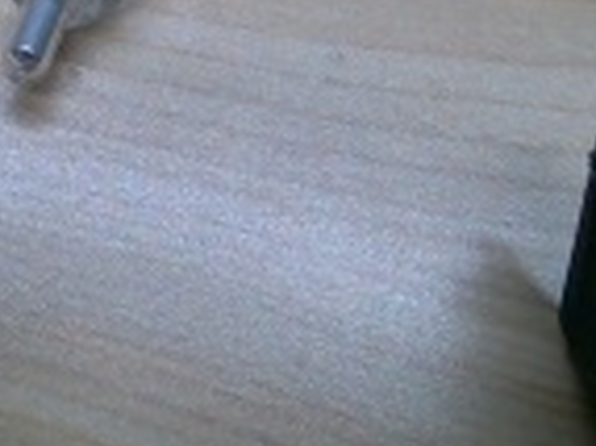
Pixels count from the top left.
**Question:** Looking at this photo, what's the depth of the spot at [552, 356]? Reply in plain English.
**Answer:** Maybe 10.7 cm.

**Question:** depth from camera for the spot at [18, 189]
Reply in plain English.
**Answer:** Looks like 10.1 cm.

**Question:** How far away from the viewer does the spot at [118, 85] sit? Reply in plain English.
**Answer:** Estimated at 10.9 cm.

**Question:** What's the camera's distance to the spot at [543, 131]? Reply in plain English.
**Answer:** Estimated at 11.8 cm.

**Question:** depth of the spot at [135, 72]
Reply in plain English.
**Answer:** Somewhere near 11.0 cm.

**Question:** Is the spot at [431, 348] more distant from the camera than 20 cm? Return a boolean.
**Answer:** False

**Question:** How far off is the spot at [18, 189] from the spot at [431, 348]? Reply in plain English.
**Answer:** Estimated: 4.9 cm.

